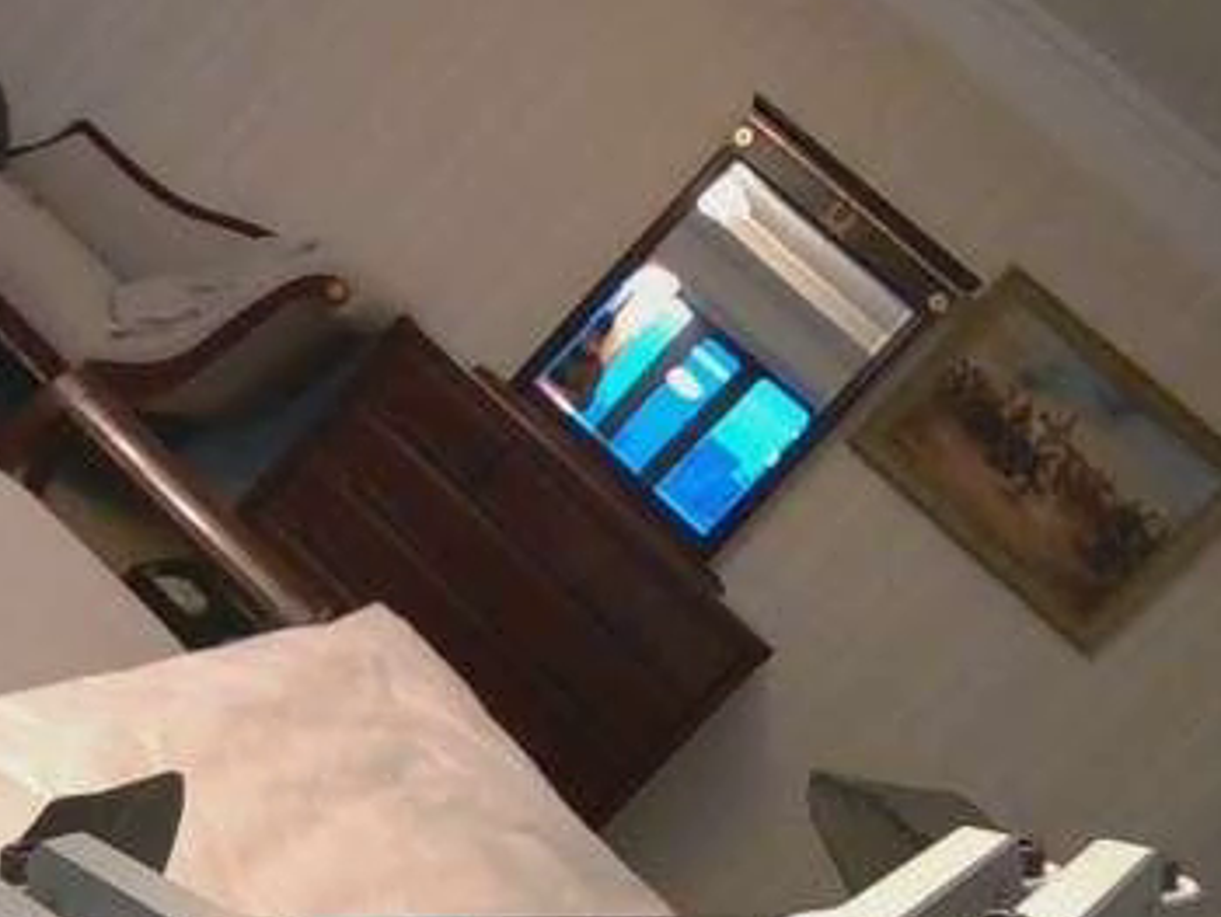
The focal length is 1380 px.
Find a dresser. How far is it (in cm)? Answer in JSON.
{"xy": [437, 500], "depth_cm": 319.6}
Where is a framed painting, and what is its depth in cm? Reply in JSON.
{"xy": [1027, 434], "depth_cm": 342.9}
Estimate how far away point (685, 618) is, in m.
3.094
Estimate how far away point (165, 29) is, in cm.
383.2
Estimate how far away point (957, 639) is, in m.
3.462
